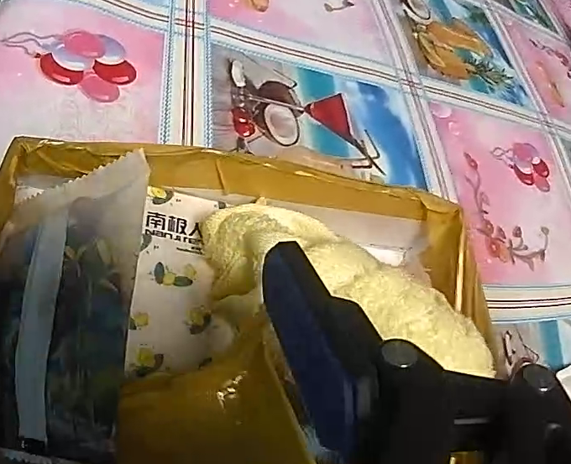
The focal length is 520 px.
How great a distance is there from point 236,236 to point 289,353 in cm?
6.3

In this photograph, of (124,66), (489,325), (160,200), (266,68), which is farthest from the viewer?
(266,68)

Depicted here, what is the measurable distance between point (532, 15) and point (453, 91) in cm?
26.6

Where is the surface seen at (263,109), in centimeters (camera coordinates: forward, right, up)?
(25.7, -1.1, 6.1)

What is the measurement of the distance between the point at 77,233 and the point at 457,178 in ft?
0.78

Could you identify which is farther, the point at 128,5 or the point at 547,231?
the point at 547,231

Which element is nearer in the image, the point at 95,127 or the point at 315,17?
the point at 95,127

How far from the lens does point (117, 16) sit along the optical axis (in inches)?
9.35

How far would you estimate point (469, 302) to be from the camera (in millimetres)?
206

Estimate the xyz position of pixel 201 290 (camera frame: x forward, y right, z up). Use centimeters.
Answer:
(16.9, -2.7, -1.9)

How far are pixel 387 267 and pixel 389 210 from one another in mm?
59

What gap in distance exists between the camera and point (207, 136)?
0.23m

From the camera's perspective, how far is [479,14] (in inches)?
17.01

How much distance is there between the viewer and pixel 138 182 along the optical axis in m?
0.14

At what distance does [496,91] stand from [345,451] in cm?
35.8

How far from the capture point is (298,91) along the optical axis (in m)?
0.27

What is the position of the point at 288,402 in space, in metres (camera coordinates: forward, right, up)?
(0.122, 0.003, -0.041)

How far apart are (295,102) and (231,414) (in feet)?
0.62

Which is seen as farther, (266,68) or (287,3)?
(287,3)

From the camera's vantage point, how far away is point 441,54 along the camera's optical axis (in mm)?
362

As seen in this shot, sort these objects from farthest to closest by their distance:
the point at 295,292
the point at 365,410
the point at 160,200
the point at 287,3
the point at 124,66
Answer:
the point at 287,3
the point at 124,66
the point at 160,200
the point at 295,292
the point at 365,410

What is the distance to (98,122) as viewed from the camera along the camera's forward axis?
0.21 meters

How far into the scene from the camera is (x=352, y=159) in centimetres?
26.9
